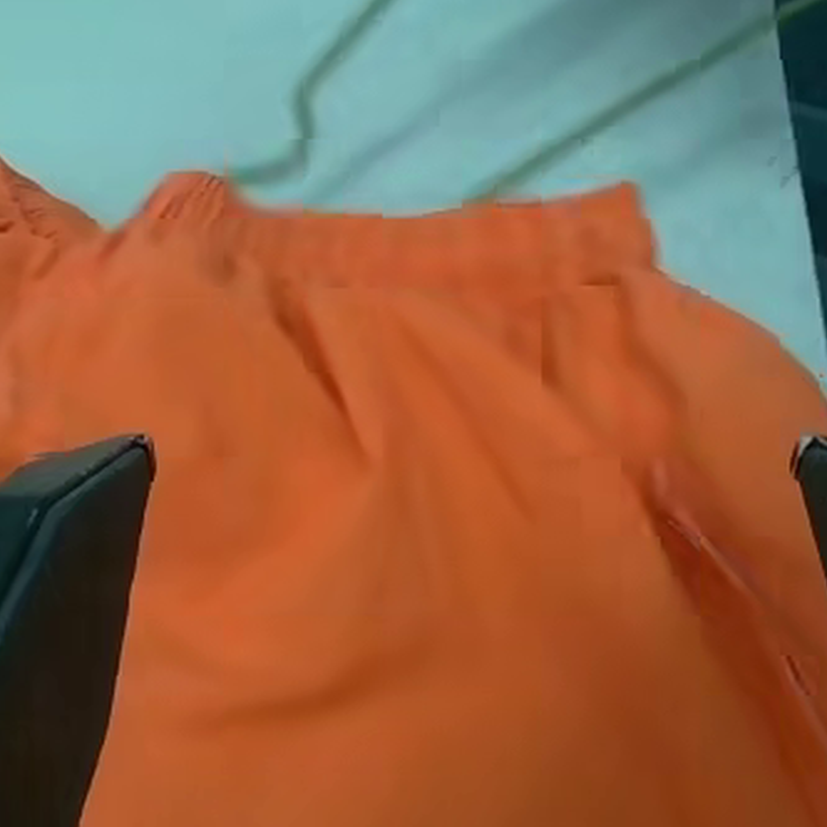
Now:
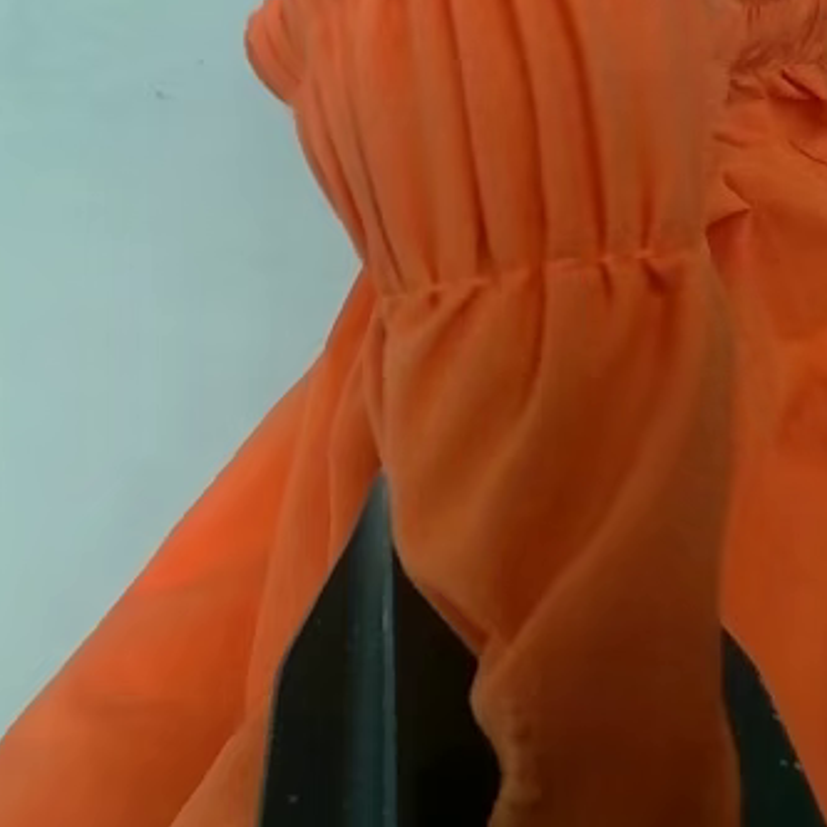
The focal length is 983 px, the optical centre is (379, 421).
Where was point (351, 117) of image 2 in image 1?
moved
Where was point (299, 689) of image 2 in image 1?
on the gripper
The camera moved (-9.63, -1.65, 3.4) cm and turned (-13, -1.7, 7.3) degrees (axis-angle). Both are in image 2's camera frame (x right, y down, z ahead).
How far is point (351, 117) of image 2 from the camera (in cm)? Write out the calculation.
Match in image 1: it moved, so can't triangulate
Depth by eye ≈ 6.7 cm
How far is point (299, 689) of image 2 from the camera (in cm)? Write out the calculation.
Match in image 1: it moves with the camera, so can't triangulate
Depth by eye ≈ 6.3 cm
